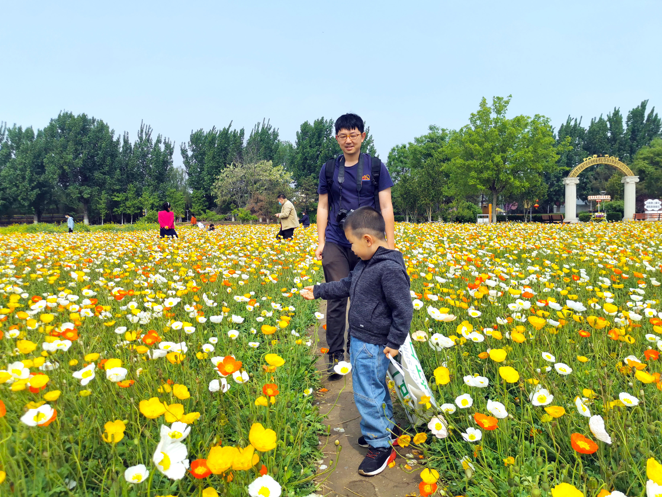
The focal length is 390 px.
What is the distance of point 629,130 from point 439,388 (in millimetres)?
70086

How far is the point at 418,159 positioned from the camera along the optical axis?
168 ft

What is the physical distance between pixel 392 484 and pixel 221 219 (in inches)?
1543

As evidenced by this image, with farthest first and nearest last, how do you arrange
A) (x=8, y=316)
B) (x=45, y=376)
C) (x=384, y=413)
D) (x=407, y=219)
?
1. (x=407, y=219)
2. (x=8, y=316)
3. (x=384, y=413)
4. (x=45, y=376)

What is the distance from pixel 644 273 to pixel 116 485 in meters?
5.78

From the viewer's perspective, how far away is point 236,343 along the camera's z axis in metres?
3.03

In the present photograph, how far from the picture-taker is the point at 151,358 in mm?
2135

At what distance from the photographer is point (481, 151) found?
1113 inches

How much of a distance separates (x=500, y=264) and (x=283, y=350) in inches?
147

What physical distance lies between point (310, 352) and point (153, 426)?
1614 mm

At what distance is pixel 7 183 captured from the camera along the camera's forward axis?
129ft

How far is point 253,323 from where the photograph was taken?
358 cm

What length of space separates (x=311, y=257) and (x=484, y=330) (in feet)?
15.5

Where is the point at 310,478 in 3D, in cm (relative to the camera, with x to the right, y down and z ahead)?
(-9, 103, 176)

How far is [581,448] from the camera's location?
53.9 inches

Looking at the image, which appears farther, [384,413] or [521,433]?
[384,413]

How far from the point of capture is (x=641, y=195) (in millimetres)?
49719

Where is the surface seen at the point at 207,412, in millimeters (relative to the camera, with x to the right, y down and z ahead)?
(-662, 875, 2096)

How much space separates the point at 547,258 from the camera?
5.98 meters

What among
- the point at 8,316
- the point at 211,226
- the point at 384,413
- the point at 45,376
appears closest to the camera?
the point at 45,376

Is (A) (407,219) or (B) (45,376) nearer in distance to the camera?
(B) (45,376)

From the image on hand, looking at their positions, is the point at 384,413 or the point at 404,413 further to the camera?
the point at 404,413

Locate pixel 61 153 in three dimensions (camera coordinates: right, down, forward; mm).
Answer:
(-28379, -10002, 41344)
